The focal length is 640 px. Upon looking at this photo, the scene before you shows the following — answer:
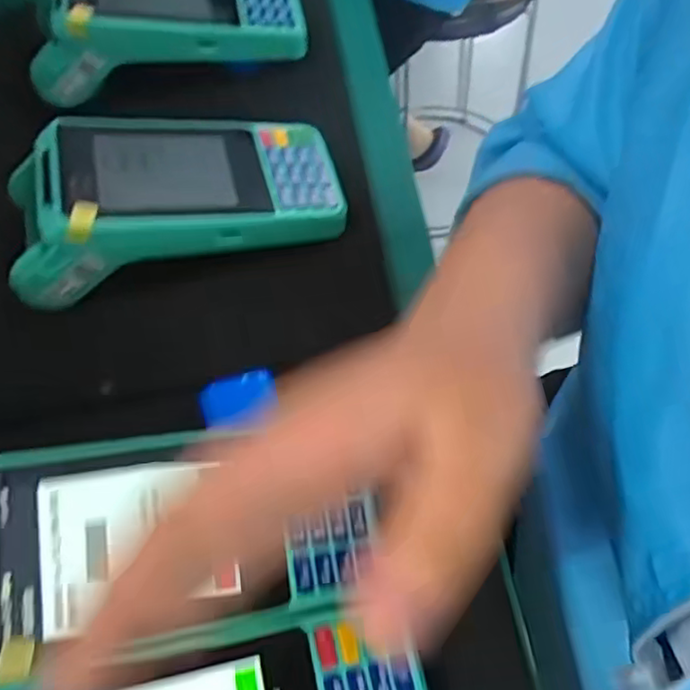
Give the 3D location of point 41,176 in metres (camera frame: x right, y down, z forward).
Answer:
(-0.147, -0.082, 0.318)

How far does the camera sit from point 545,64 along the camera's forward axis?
1.124 meters

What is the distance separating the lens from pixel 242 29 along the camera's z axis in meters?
0.408

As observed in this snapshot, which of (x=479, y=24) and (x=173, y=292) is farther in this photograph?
(x=479, y=24)

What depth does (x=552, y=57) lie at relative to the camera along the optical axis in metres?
1.123

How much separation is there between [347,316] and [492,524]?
29.4cm

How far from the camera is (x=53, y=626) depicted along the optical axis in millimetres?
225

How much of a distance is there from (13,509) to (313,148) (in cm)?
23.8

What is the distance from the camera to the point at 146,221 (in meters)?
0.310

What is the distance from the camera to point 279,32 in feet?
1.368

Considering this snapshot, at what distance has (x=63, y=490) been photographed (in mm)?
235

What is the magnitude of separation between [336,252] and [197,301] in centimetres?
9.2

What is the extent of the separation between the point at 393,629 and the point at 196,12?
1.523 feet

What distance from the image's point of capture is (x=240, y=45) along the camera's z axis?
415mm

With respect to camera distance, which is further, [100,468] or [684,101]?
[100,468]

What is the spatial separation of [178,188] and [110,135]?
0.046 meters

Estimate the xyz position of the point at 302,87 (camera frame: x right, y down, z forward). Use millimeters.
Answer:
(-29, -176, 441)

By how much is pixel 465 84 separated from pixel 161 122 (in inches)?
48.98

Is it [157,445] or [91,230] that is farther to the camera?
[91,230]

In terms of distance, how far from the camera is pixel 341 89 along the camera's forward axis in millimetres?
446

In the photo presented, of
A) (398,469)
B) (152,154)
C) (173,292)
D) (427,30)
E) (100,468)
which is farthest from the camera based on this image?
(427,30)

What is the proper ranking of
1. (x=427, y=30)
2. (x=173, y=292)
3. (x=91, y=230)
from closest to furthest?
(x=91, y=230), (x=173, y=292), (x=427, y=30)

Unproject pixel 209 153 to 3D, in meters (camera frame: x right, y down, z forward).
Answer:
(-0.073, -0.103, 0.348)
